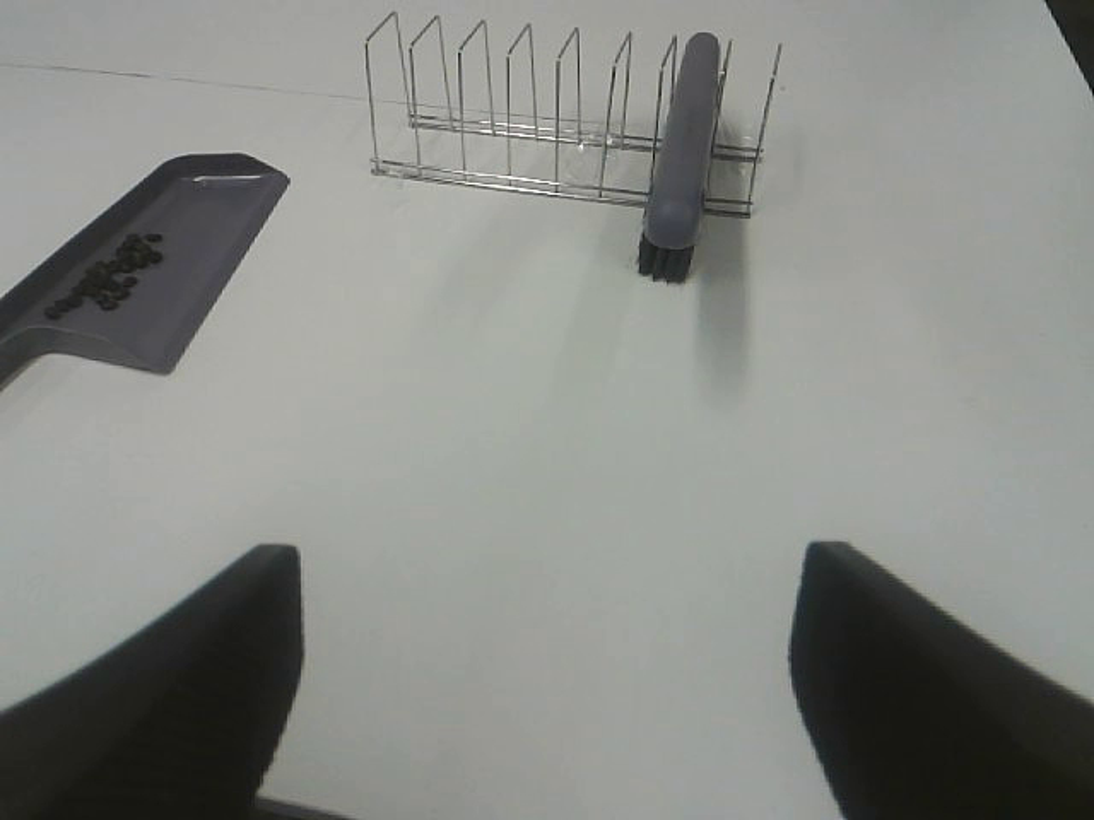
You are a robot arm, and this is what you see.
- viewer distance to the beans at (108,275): 22.4 inches.
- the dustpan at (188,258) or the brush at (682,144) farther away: The dustpan.
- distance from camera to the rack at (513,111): 29.2 inches.
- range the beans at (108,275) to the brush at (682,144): 15.0 inches.
